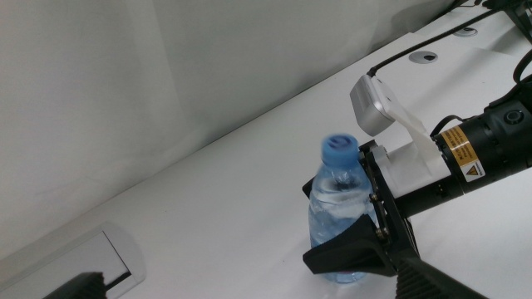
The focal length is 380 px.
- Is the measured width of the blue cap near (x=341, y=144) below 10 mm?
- Nope.
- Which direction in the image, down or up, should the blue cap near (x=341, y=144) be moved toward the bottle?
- Down.
